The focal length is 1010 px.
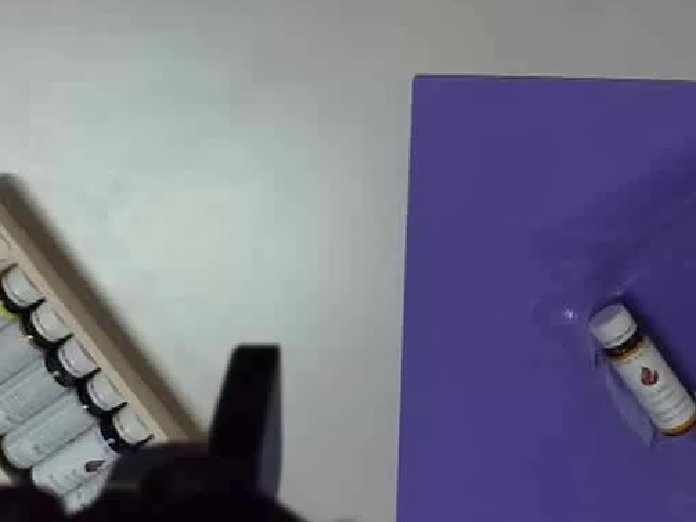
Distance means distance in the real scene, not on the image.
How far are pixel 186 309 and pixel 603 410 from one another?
9.47 inches

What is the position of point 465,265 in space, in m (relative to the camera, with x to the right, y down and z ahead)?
(0.063, 0.002, 0.546)

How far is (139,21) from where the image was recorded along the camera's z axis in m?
0.515

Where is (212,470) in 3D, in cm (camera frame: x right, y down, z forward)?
(-1.6, 2.5, 11.9)

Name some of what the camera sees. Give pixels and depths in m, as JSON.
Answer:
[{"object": "white cap", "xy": [612, 327], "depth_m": 0.520}]

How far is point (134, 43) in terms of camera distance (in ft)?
1.700

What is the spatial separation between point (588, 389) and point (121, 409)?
0.259m

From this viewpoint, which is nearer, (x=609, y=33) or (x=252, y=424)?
(x=252, y=424)

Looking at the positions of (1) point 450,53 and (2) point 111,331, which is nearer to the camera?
(1) point 450,53

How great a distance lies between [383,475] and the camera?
1.923 feet

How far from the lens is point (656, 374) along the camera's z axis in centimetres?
52.2

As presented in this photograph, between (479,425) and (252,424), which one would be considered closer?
(252,424)

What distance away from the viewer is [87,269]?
21.85 inches

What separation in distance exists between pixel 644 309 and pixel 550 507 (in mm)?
132

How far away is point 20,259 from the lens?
527mm

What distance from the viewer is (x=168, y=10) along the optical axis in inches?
20.20

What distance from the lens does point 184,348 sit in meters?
0.566

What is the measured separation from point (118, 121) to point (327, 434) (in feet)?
0.682
